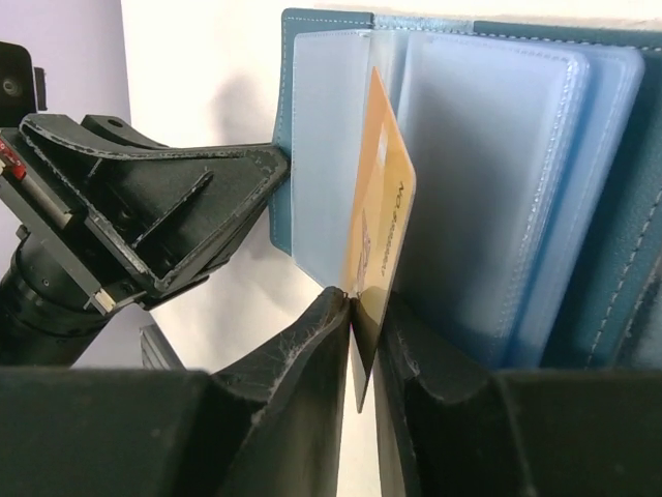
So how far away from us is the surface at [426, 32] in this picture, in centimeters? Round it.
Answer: 12 centimeters.
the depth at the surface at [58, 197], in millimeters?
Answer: Somewhere near 209 millimeters.
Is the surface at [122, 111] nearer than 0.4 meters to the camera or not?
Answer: No
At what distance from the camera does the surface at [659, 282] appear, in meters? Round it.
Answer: Roughly 0.08 meters from the viewpoint.
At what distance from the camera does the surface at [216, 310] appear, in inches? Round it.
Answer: I'd estimate 14 inches.
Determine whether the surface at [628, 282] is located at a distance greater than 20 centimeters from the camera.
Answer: No
